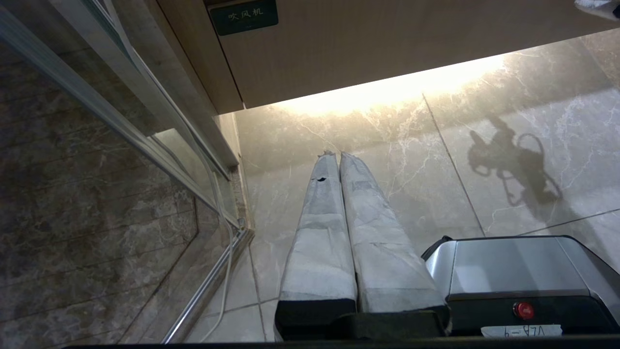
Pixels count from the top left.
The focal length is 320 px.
Operator: What's the z-distance of the drawer located at column 387, row 54 from the camera in metres? Answer in a sentence.
Robot: Relative to the camera, the drawer located at column 387, row 54 sits at a depth of 0.627 m.
Operator: What's the z-distance of the surface at column 336, row 14 from the camera in metres? Answer in a sentence.
Robot: Relative to the camera, the surface at column 336, row 14 sits at a depth of 0.510 m.
Operator: What's the z-distance of the surface at column 225, row 287 from the camera in metres? Answer in a sentence.
Robot: Relative to the camera, the surface at column 225, row 287 sits at a depth of 0.729 m.
Operator: What's the z-distance of the surface at column 338, row 111 from the camera in metres? Answer in a sentence.
Robot: Relative to the camera, the surface at column 338, row 111 sits at a depth of 0.921 m.
Operator: What's the z-distance of the surface at column 512, row 321 from the camera in metres? Answer in a sentence.
Robot: Relative to the camera, the surface at column 512, row 321 sits at a depth of 0.486 m.
Operator: What's the z-distance of the surface at column 508, row 14 from the camera in metres? Answer in a sentence.
Robot: Relative to the camera, the surface at column 508, row 14 sits at a depth of 0.606 m.
